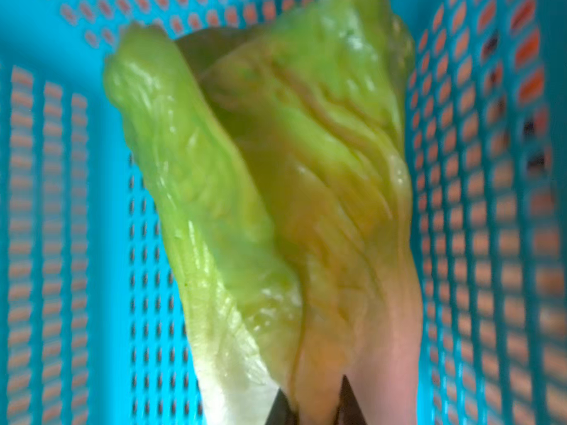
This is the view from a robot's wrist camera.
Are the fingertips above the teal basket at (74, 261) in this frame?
Nope.
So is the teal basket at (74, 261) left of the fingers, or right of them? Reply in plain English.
In the photo, the teal basket at (74, 261) is found to the left of the gripper.
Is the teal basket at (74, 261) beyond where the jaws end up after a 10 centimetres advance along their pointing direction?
Nope.
